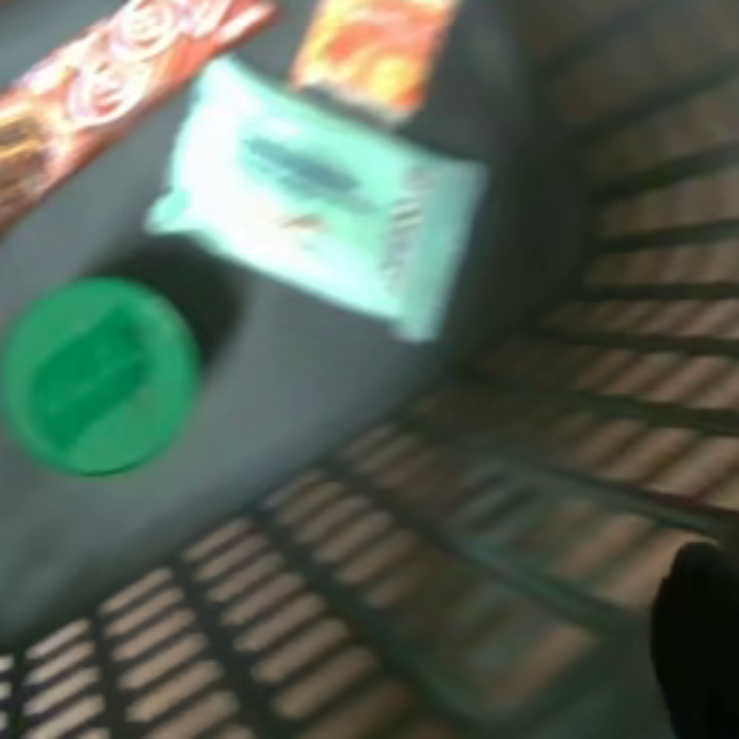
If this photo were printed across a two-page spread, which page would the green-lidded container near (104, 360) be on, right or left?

left

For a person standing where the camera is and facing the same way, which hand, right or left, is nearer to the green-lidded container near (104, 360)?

left

